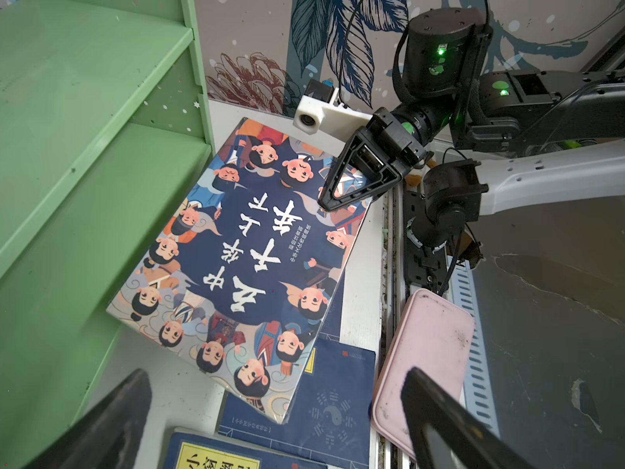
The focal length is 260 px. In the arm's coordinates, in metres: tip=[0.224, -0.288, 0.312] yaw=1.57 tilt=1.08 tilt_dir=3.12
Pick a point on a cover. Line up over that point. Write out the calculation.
Cover: at (195, 451)
Where the gripper would land: (264, 408)
Offset right in the picture ≈ -0.076 m
Offset up in the picture ≈ -0.033 m
Picture right, in the arm's axes = (cos(yaw), sin(yaw)) = (cos(1.57), sin(1.57)) = (0.001, 1.000)
Picture up, in the arm's axes = (-sin(yaw), cos(yaw)) = (-1.000, 0.001)
Move = offset right · picture right + offset up · picture up = -0.076 · (0.001, 1.000) + (-0.033) · (-1.000, 0.001) = (0.033, -0.076) m
Target = tip + move = (0.224, -0.288) + (0.033, -0.076) = (0.257, -0.364) m
Distance to move = √(0.033² + (-0.076)²) = 0.083 m
Lined up to begin with (within 0.02 m)? 0.083 ≥ 0.02, so no
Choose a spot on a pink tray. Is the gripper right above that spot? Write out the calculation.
Pink tray: at (434, 331)
Where the gripper would land: (264, 408)
Offset right in the picture ≈ 0.246 m
Offset up in the picture ≈ 0.091 m
Picture right, in the arm's axes = (cos(yaw), sin(yaw)) = (cos(1.57), sin(1.57)) = (0.001, 1.000)
Picture up, in the arm's axes = (-sin(yaw), cos(yaw)) = (-1.000, 0.001)
Move = offset right · picture right + offset up · picture up = 0.246 · (0.001, 1.000) + 0.091 · (-1.000, 0.001) = (-0.091, 0.246) m
Target = tip + move = (0.224, -0.288) + (-0.091, 0.246) = (0.133, -0.042) m
Distance to move = √((-0.091)² + 0.246²) = 0.262 m
Lined up (within 0.02 m)? 0.262 ≥ 0.02, so no
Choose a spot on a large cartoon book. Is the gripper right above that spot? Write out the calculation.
Large cartoon book: at (229, 289)
Where the gripper would land: (264, 408)
Offset right in the picture ≈ -0.035 m
Offset up in the picture ≈ 0.087 m
Picture right, in the arm's axes = (cos(yaw), sin(yaw)) = (cos(1.57), sin(1.57)) = (0.001, 1.000)
Picture up, in the arm's axes = (-sin(yaw), cos(yaw)) = (-1.000, 0.001)
Move = offset right · picture right + offset up · picture up = -0.035 · (0.001, 1.000) + 0.087 · (-1.000, 0.001) = (-0.087, -0.035) m
Target = tip + move = (0.224, -0.288) + (-0.087, -0.035) = (0.137, -0.323) m
Distance to move = √((-0.087)² + (-0.035)²) = 0.094 m
Lined up (within 0.02 m)? 0.094 ≥ 0.02, so no
